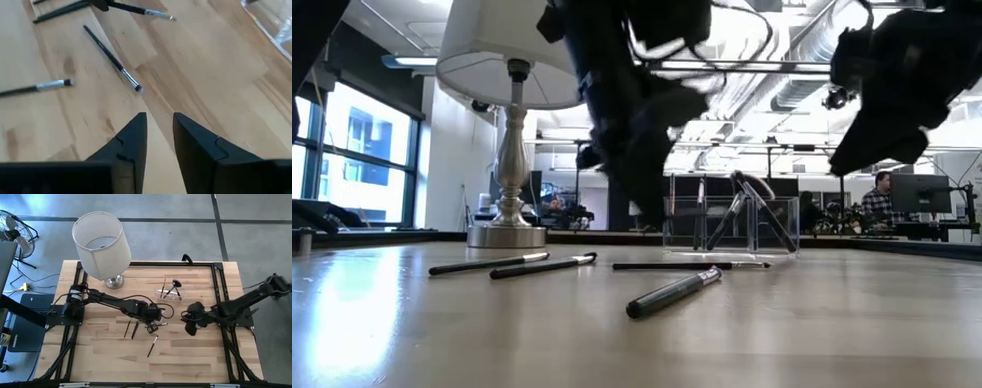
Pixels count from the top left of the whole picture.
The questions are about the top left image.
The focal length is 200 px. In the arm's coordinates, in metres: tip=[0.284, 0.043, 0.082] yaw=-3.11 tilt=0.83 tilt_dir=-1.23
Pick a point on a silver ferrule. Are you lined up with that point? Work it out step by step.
Silver ferrule: at (128, 77)
Spot straight below the gripper: (186, 142)
Error right in the picture ≈ -0.060 m
Error up in the picture ≈ 0.077 m
Picture right, in the arm's axes = (cos(yaw), sin(yaw)) = (cos(-3.11), sin(-3.11)) = (-1.000, -0.032)
Picture up, in the arm's axes = (-sin(yaw), cos(yaw)) = (0.032, -1.000)
Move = error right × picture right + error up × picture up = -0.060 × (-1.000, -0.032) + 0.077 × (0.032, -1.000) = (0.062, -0.075) m
Target = tip + move = (0.284, 0.043) + (0.062, -0.075) = (0.346, -0.032) m
Distance to move = √(0.062² + (-0.075)²) = 0.097 m
Lined up (within 0.02 m)? 0.097 ≥ 0.02, so no
